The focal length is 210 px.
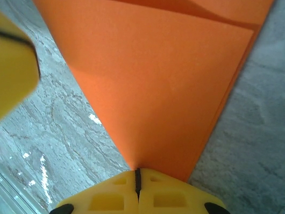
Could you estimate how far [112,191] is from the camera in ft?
0.235

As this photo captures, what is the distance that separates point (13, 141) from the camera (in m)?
0.182

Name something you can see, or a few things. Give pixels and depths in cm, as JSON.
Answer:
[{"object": "sheet", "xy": [169, 79], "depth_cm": 6.6}]

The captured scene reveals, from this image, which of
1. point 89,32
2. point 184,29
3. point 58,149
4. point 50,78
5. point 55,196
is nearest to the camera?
point 184,29

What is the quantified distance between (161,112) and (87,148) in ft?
0.193

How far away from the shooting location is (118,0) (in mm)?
66

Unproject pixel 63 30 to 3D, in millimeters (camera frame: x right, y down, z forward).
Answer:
(-34, -32, 87)

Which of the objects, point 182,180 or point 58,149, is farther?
point 58,149

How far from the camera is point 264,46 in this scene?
5.0 centimetres

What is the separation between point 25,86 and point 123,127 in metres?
0.040

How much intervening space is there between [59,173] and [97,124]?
72 millimetres

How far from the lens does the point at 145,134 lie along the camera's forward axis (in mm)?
82

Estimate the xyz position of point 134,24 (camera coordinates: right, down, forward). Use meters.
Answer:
(-0.003, -0.026, 0.066)

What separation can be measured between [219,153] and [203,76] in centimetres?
2.7

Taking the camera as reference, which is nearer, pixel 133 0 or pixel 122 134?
pixel 133 0

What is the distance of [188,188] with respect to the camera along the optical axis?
2.86 inches

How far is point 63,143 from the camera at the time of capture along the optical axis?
128 millimetres

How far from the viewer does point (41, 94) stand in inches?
4.77
